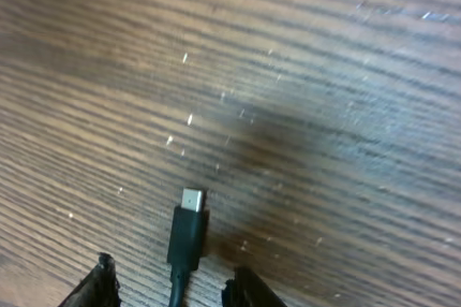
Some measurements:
In the pointing direction, the distance still to close between the jaws and the black connector seen at [187, 229] is 2.8 cm.
To line the gripper up with the black connector seen at [187, 229], it needs to move 0.2 cm right.
